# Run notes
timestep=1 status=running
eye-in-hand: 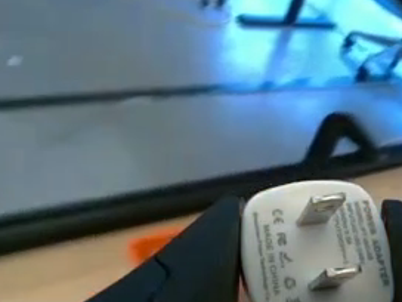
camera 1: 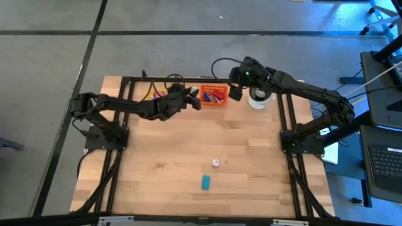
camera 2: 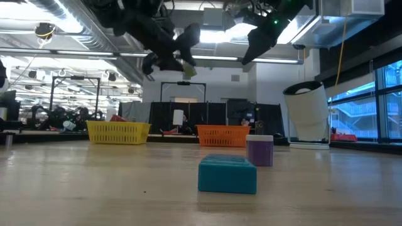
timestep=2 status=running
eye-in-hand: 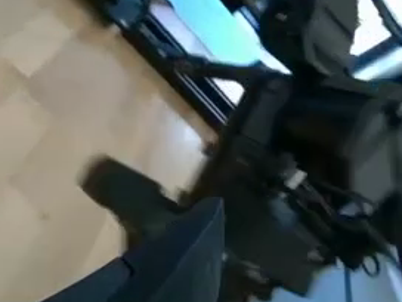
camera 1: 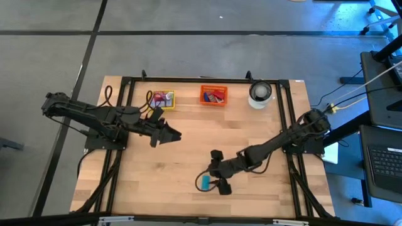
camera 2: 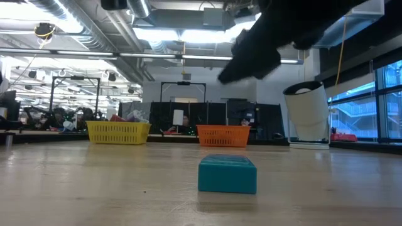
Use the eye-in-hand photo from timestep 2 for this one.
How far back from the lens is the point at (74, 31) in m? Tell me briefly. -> 0.60 m.
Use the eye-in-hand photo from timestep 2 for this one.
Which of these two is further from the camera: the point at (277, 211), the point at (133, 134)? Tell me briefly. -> My answer is the point at (133, 134).
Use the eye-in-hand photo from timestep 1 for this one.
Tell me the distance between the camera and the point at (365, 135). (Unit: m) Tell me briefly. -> Roughly 0.49 m from the viewpoint.
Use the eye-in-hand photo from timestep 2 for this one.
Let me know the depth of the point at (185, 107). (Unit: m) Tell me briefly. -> It's roughly 0.71 m from the lens.
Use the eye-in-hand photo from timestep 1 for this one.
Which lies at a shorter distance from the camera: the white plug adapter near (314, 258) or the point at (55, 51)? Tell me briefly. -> The nearer one is the white plug adapter near (314, 258).
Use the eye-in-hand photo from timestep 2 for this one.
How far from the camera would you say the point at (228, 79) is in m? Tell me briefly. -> 0.67 m.
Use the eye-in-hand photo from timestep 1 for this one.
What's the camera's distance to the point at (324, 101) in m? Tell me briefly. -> The depth is 2.41 m.
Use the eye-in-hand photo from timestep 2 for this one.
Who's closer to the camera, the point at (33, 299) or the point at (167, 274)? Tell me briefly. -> That would be the point at (167, 274).
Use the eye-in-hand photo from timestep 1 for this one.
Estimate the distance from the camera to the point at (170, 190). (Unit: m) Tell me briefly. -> The camera is 0.40 m from the point at (170, 190).
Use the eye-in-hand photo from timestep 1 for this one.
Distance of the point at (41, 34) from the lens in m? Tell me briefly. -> Close to 2.21 m.
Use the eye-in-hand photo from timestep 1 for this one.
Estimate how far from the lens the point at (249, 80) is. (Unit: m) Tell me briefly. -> 2.37 m from the camera.
